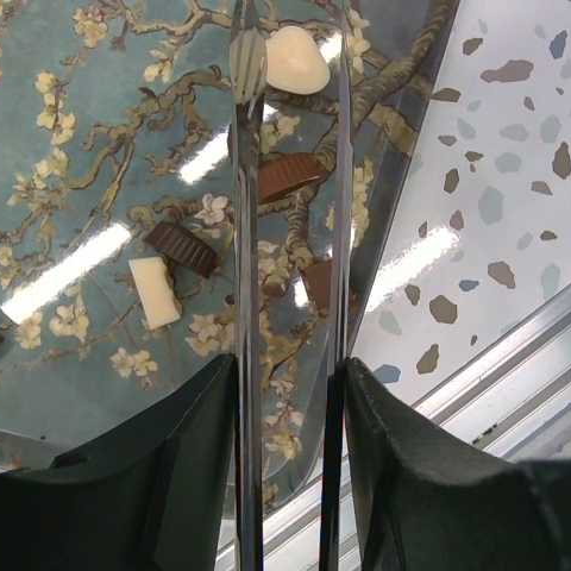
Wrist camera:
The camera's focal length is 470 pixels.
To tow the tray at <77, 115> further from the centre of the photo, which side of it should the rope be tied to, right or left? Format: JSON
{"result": "left"}

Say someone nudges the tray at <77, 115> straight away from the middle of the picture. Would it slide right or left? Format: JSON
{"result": "left"}

